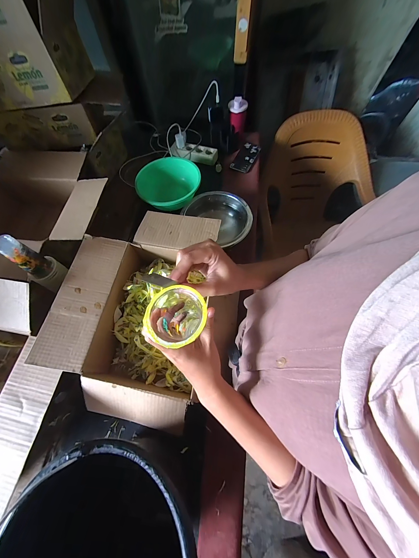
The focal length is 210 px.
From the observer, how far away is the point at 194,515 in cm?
41.3

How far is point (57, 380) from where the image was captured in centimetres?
42.0

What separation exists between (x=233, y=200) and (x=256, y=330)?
0.504 meters

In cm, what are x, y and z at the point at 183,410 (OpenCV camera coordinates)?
(-5.4, 26.2, 41.2)

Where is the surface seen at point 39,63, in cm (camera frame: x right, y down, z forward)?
(-45.8, -57.8, 52.8)

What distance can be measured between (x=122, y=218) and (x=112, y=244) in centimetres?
24.8

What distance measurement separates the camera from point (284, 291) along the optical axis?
27.3 centimetres

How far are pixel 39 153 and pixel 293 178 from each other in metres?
1.136

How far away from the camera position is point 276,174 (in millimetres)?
1104

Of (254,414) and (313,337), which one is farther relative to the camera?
(254,414)

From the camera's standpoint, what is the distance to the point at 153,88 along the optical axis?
1.152 m

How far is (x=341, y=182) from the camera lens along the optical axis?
44.91 inches

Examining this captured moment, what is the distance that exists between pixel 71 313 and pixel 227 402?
0.407m

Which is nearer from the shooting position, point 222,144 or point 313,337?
point 313,337

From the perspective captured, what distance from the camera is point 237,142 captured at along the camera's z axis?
86.6 cm

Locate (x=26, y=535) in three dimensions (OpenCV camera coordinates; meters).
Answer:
(-0.295, 0.410, 0.318)

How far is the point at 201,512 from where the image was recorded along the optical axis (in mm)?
422

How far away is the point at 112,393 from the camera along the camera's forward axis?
0.428 m

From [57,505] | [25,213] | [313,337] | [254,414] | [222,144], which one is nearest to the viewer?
[313,337]

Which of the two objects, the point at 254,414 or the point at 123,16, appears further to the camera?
the point at 123,16

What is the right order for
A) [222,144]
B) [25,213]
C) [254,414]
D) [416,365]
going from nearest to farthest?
[416,365] < [254,414] < [25,213] < [222,144]

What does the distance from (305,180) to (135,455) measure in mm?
1322

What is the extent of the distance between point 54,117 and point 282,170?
0.994m
